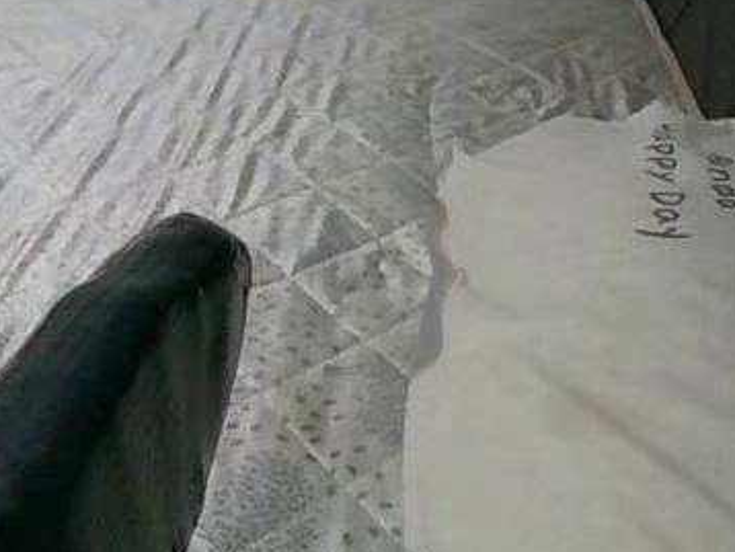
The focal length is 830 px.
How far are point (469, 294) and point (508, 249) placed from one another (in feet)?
0.148

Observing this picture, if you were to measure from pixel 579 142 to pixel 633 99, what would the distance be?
38.8 cm

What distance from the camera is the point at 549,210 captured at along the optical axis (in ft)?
1.845

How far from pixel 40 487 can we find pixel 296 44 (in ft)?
3.461

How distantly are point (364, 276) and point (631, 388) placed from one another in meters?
0.346

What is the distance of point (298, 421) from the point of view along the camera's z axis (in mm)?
603

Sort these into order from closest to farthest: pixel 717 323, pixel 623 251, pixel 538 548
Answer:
pixel 538 548, pixel 717 323, pixel 623 251

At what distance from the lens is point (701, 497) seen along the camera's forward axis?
36.1 centimetres

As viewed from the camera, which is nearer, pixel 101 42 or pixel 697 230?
pixel 697 230

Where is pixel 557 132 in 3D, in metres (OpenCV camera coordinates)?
(0.158, -0.120, 0.681)

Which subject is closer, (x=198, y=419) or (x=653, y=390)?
(x=198, y=419)

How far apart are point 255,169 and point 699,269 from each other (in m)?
0.494

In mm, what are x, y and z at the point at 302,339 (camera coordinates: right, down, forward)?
(-49, 49, 665)

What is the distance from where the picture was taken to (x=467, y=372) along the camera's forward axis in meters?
0.476

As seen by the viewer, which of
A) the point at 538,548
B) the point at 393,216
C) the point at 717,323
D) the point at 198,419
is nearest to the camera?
the point at 198,419

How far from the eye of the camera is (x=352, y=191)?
819 millimetres

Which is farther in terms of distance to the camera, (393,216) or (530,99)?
(530,99)

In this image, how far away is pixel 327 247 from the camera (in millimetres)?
754

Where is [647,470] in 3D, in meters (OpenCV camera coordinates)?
(0.128, 0.089, 0.377)

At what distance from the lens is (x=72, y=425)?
65mm

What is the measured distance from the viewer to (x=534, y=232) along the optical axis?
0.547 metres

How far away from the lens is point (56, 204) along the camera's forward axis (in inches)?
31.05

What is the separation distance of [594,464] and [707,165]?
271 millimetres
